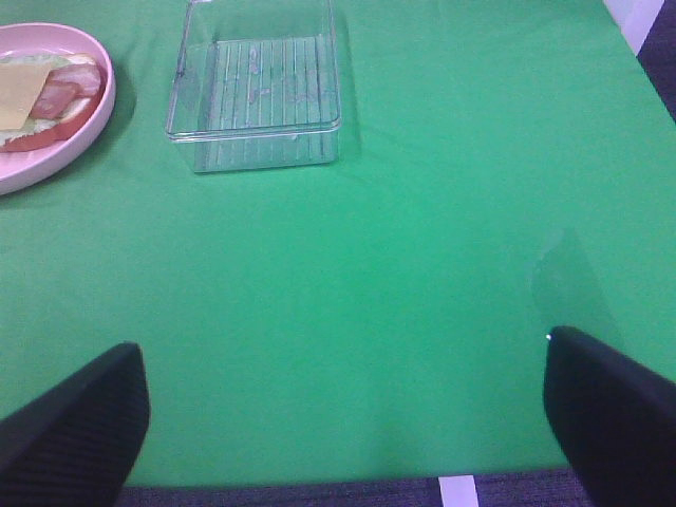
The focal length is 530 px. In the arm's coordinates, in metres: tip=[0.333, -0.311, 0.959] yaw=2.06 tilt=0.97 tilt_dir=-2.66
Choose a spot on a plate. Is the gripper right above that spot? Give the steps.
Plate: pixel (22, 169)
Where the gripper would land: below the image
Error right in the image ≈ -0.231 m
Error up in the image ≈ 0.230 m
Image right, in the arm's axes = (cos(yaw), sin(yaw)) = (cos(2.06), sin(2.06)) = (-0.470, 0.883)
Image up, in the arm's axes = (-sin(yaw), cos(yaw)) = (-0.883, -0.470)
Move = error right * image right + error up * image up = -0.231 * (-0.470, 0.883) + 0.230 * (-0.883, -0.470) = (-0.095, -0.312) m
Target = tip + move = (0.333, -0.311) + (-0.095, -0.312) = (0.238, -0.623) m
Distance to move = sqrt((-0.095)^2 + (-0.312)^2) = 0.326 m
Lined up (within 0.02 m)? 0.326 >= 0.02, so no
